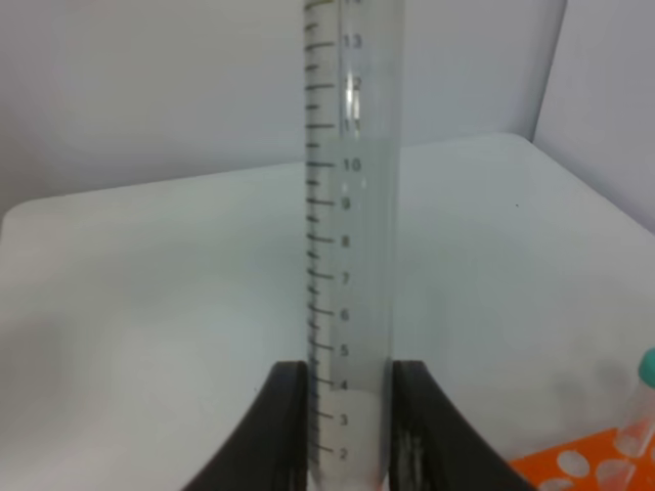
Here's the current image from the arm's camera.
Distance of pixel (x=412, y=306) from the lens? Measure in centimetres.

50.0 centimeters

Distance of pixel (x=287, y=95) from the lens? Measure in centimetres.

63.5 centimeters

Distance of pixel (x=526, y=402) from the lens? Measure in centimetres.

42.1 centimeters

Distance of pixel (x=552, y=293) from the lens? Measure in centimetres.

51.6 centimeters

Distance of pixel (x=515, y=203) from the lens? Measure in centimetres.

63.2 centimeters

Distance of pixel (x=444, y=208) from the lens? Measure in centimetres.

62.3 centimeters

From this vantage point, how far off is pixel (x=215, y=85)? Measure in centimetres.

60.7 centimeters

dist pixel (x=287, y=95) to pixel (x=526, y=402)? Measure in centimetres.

38.1 centimeters

